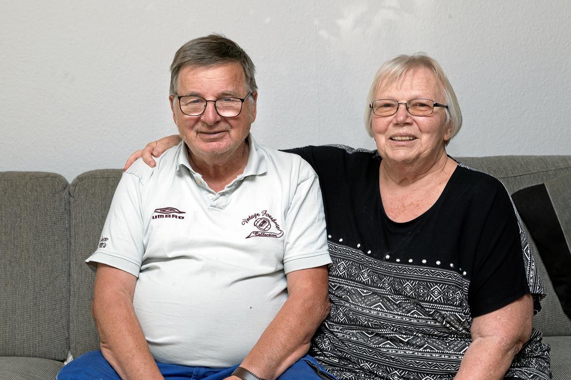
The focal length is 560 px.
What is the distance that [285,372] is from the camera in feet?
5.18

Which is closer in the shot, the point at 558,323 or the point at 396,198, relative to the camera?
the point at 396,198

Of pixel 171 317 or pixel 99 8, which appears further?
pixel 99 8

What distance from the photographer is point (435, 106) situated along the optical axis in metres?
1.62

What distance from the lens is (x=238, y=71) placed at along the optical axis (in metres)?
1.66

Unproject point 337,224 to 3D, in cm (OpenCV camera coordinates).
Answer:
(16, 11, 174)

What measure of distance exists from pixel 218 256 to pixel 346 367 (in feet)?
1.61

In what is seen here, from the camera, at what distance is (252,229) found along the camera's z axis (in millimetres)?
1653

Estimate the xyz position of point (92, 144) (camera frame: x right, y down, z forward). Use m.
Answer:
(-0.79, -0.19, 2.29)

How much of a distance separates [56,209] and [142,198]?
49 centimetres

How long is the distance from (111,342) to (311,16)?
146 cm

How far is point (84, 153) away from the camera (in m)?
2.30

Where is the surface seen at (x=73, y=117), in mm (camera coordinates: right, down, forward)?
(-851, -291, 2266)

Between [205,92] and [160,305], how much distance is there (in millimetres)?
626

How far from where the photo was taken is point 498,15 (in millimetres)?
2357

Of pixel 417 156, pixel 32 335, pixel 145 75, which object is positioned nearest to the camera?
pixel 417 156

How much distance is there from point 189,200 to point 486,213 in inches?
33.4

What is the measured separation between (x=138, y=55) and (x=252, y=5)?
1.63 feet

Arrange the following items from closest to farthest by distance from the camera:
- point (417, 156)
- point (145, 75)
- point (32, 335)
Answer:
point (417, 156) < point (32, 335) < point (145, 75)

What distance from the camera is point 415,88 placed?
1.62m

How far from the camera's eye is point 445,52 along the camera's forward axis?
7.71 ft

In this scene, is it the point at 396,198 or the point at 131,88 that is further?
the point at 131,88

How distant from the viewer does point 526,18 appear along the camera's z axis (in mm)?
2380
